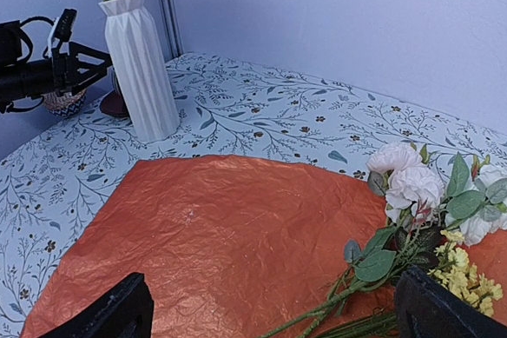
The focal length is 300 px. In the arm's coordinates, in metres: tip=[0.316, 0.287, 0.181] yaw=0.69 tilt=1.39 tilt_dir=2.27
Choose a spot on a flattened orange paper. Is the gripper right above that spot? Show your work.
Flattened orange paper: at (207, 235)
Spot straight below the gripper: below the image
Gap right in the image ≈ -0.077 m
Gap up in the image ≈ 0.138 m
Image right, in the arm's axes = (cos(yaw), sin(yaw)) = (cos(0.69), sin(0.69)) = (0.771, 0.637)
Image up, in the arm's axes = (-sin(yaw), cos(yaw)) = (-0.637, 0.771)
Move = gap right · image right + gap up · image up = -0.077 · (0.771, 0.637) + 0.138 · (-0.637, 0.771) = (-0.147, 0.057) m
Goal = tip + move = (0.316, 0.287) + (-0.147, 0.057) = (0.169, 0.344) m
Distance to move = √((-0.147)² + 0.057²) = 0.158 m
Lined up (within 0.02 m)? 0.158 ≥ 0.02, so no
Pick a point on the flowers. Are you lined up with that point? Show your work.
Flowers: at (424, 193)
Spot straight below the gripper: below the image
Gap right in the image ≈ 0.147 m
Gap up in the image ≈ 0.138 m
Image right, in the arm's axes = (cos(yaw), sin(yaw)) = (cos(0.69), sin(0.69)) = (0.771, 0.637)
Image up, in the arm's axes = (-sin(yaw), cos(yaw)) = (-0.637, 0.771)
Move = gap right · image right + gap up · image up = 0.147 · (0.771, 0.637) + 0.138 · (-0.637, 0.771) = (0.025, 0.200) m
Goal = tip + move = (0.316, 0.287) + (0.025, 0.200) = (0.341, 0.487) m
Distance to move = √(0.025² + 0.200²) = 0.202 m
Lined up (within 0.02 m)? 0.202 ≥ 0.02, so no
